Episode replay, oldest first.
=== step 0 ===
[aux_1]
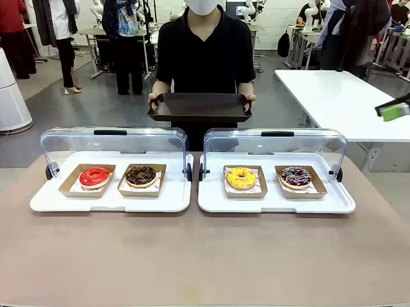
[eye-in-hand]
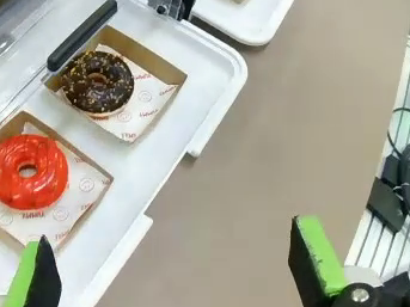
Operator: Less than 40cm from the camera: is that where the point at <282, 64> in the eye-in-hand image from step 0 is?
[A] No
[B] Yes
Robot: A
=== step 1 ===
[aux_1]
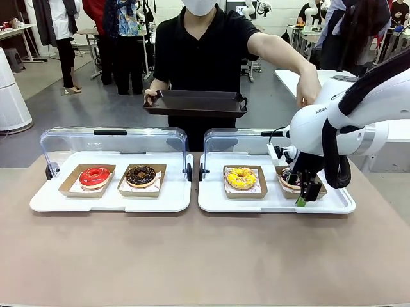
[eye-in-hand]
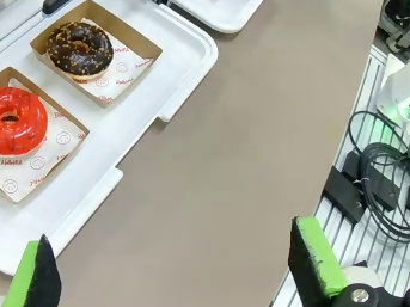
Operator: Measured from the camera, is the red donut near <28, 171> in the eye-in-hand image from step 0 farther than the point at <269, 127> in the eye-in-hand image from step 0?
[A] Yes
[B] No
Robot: B
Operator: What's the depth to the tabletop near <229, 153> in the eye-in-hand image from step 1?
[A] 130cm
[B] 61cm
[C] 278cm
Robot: B
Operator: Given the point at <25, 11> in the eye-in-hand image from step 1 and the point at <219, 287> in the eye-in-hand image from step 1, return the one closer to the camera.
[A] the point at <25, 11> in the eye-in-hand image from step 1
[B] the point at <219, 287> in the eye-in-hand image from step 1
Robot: A
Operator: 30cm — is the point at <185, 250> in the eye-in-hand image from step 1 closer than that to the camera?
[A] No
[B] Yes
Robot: A
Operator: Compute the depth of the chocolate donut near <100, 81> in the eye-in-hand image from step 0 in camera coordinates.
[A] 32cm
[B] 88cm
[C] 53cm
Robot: C
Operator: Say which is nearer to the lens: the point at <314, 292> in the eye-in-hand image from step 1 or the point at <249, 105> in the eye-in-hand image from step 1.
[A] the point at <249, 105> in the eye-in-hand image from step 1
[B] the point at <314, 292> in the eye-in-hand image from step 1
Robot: B
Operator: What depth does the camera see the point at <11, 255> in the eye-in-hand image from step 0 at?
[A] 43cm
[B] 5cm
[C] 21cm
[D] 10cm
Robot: A
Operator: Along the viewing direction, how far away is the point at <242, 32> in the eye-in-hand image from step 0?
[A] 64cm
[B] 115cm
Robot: A
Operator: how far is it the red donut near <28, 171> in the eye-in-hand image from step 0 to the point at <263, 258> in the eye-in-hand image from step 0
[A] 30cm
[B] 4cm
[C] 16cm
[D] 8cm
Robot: A
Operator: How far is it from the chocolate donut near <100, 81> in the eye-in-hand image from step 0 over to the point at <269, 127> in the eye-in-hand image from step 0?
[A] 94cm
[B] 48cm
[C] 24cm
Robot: C
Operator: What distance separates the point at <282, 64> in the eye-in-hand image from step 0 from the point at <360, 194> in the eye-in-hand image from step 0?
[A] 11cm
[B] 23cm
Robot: B
